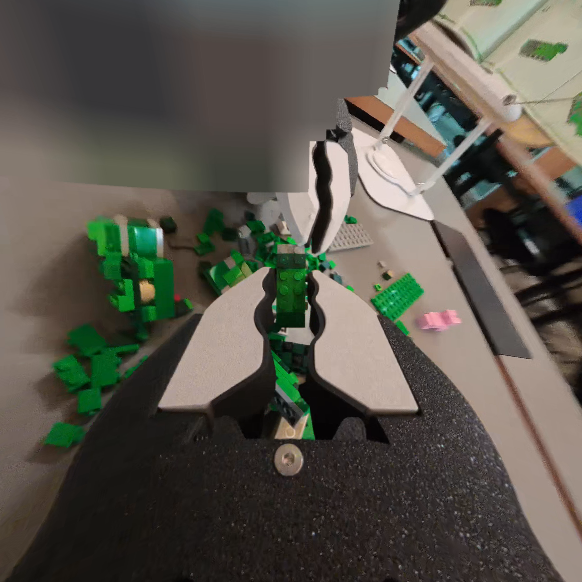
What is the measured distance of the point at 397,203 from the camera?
15.96 inches

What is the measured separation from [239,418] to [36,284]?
144 millimetres

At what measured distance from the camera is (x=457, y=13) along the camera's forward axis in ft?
1.007

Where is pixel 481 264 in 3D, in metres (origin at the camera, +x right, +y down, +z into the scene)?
(0.356, -0.049, 0.457)

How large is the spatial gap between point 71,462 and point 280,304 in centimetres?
11.6

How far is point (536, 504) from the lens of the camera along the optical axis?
224 millimetres

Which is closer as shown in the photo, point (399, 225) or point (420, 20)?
point (420, 20)

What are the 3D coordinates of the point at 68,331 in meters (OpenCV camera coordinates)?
(-0.118, 0.021, 0.129)

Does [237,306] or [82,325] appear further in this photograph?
[82,325]

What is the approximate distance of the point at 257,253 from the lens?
0.698ft

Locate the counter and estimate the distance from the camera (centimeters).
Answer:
(473, 376), 27.5 centimeters

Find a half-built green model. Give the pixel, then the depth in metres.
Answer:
(138, 274), 0.122 metres

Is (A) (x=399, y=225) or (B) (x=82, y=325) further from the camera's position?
(A) (x=399, y=225)

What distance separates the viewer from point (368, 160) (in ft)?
1.440

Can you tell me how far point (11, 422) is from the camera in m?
0.105

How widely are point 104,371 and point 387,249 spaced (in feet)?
1.038

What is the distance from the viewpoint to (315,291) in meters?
0.108

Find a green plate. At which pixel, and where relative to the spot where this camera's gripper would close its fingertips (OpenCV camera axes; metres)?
[398,296], offset (0.122, 0.016, 0.135)

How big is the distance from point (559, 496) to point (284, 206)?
0.386 meters

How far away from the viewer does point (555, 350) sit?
2296mm
